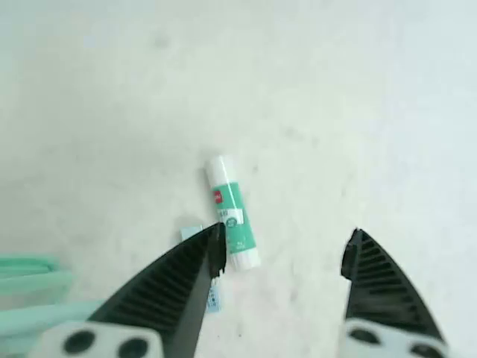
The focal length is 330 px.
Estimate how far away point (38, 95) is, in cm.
27.8
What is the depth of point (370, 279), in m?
0.096
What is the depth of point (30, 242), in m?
0.269
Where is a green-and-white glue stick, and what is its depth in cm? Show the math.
Location: (219, 168)
Edges: (216, 156), (248, 268)
Size in the image = √((248 - 216)² + (268 - 156)²) = 116 px
Physical size ≈ 9.4 cm
Distance from the camera = focal length × physical size / size in the image = 330 × 9.4 / 116 = 26.7 cm
